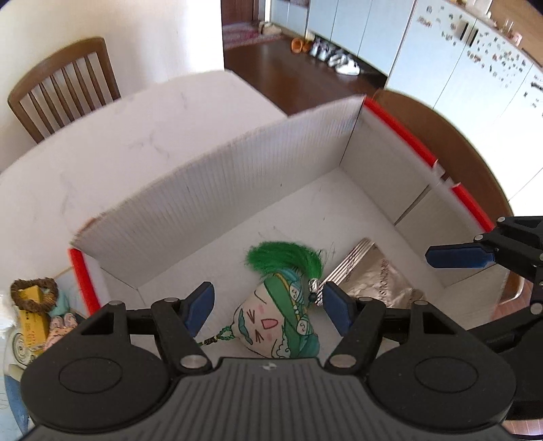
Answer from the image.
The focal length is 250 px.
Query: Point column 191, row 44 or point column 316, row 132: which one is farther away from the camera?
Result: Point column 191, row 44 is more distant.
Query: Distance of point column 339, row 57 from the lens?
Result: Around 173.4 cm.
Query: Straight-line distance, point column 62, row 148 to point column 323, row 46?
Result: Close to 224.2 cm.
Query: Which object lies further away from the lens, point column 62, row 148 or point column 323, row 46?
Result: Point column 323, row 46 is the more distant one.
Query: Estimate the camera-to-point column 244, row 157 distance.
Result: Point column 244, row 157 sits about 18.8 cm away.
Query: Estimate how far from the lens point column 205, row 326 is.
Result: That's 21.4 cm.
